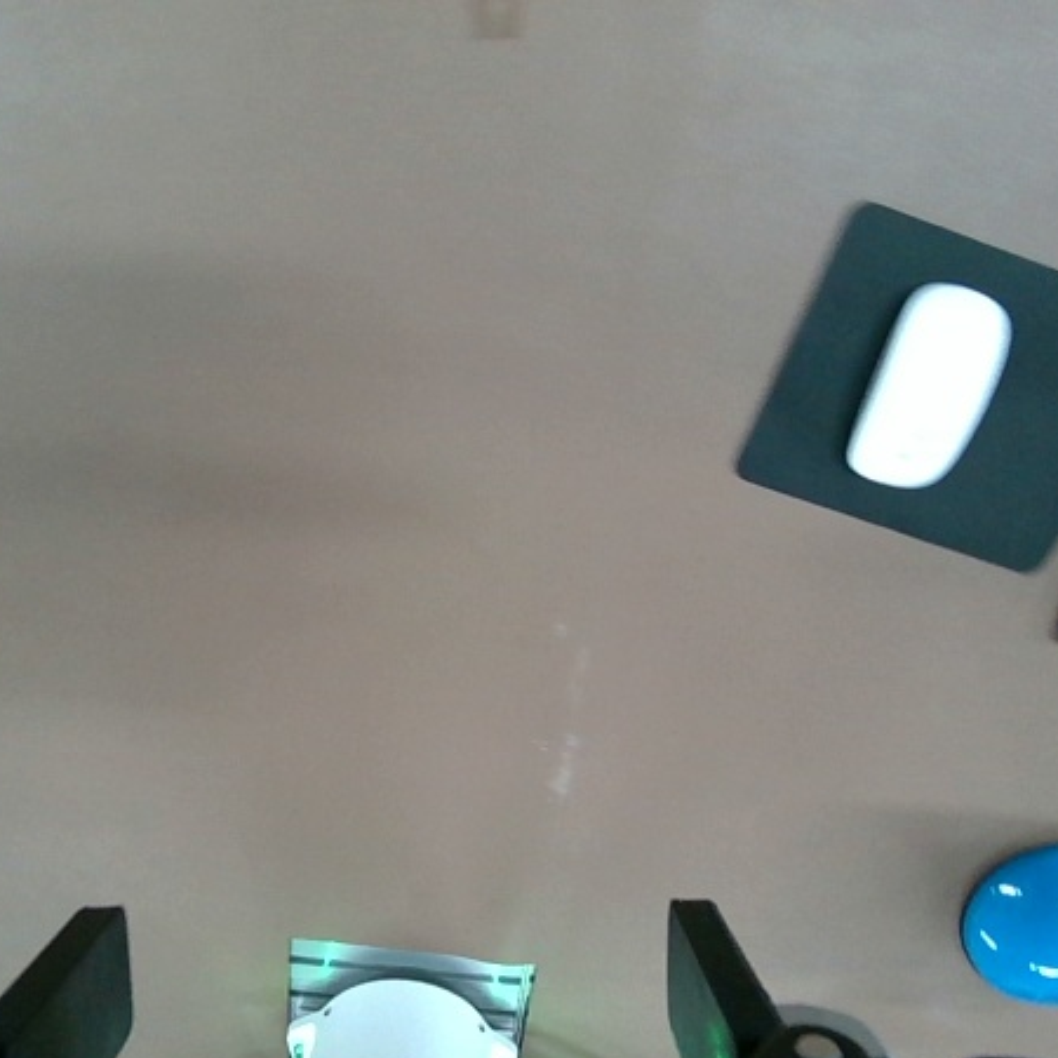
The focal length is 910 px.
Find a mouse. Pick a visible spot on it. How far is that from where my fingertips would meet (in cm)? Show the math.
Where the fingertips would meet: at (403, 918), depth ≈ 16.4 cm
Mouse: at (929, 382), depth ≈ 48.7 cm
Forward = object depth - fingertip depth = 48.7 - 16.4 = 32.3 cm
Right of the fingertips ≈ 26.2 cm
Down from the fingertips ≈ -16.6 cm
Distance = √(forward² + right² + down²) = √(32.3² + 26.2² + (-16.6)²) = 44.8 cm
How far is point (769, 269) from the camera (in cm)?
49.1
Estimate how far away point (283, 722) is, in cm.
62.9
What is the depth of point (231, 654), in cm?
60.8
